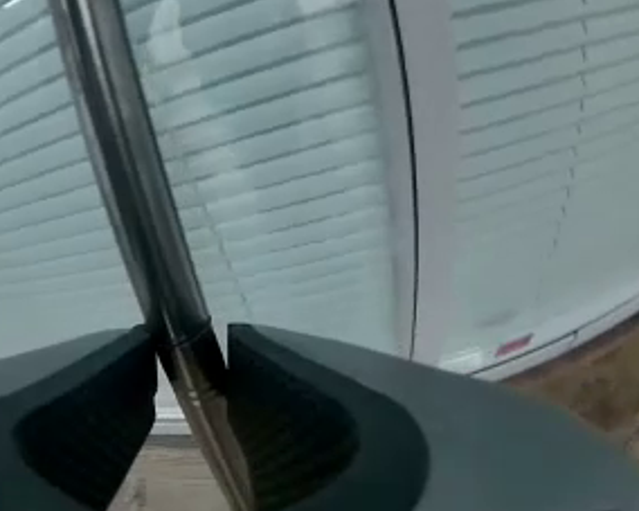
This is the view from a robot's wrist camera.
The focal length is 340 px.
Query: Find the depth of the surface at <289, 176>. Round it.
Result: Approx. 9 in
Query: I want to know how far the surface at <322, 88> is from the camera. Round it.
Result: Approx. 8 in
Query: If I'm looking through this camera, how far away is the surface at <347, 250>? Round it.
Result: Approx. 11 in
